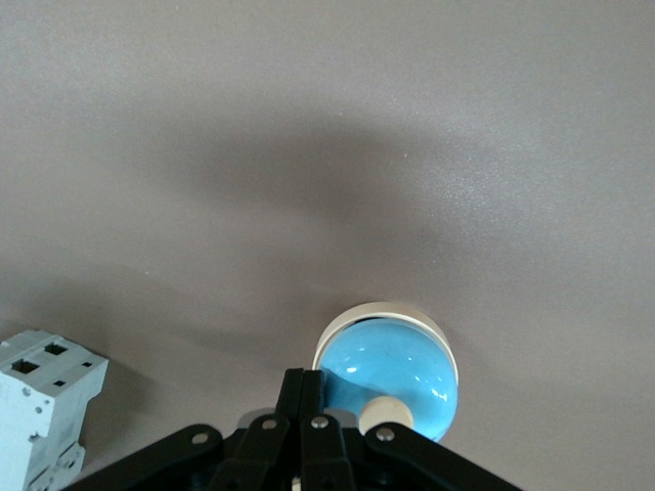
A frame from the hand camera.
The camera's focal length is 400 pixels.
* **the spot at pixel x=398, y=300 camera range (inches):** 7
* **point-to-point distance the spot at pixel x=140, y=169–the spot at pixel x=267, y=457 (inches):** 5
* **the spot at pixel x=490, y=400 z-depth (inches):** 7
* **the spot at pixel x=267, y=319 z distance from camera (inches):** 7
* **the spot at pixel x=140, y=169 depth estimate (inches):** 7
